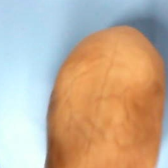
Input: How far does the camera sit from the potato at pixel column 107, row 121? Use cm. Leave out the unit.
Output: 11
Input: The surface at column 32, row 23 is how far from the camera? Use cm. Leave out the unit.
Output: 16
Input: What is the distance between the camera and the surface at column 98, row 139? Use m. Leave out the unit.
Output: 0.11
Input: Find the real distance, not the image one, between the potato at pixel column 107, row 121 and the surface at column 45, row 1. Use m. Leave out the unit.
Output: 0.08
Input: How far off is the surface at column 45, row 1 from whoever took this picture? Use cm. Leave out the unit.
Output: 16
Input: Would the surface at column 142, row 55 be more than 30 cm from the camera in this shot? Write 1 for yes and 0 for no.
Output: 0
